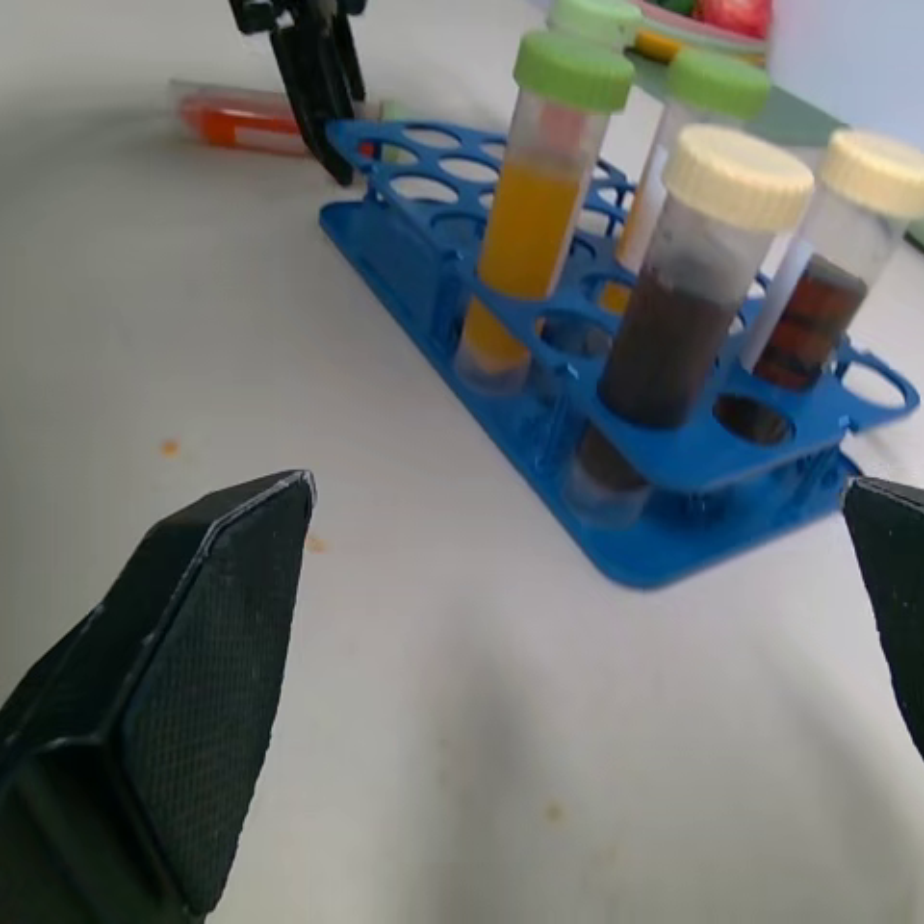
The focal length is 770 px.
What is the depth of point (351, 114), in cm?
37.8
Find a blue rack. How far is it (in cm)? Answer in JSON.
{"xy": [674, 520], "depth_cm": 25.2}
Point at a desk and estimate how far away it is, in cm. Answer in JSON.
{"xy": [443, 770], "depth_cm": 17.3}
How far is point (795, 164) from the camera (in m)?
0.187
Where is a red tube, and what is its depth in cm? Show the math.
Location: (241, 122)
Endpoints: (178, 112), (297, 125)
Size in pixels = sqrt((297 - 178)^2 + (125 - 112)^2) = 120 px
Real size ≈ 5.7 cm
Distance = focal length * real size / size in pixels = 770 * 5.7 / 120 = 36.6 cm
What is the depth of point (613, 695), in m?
0.198
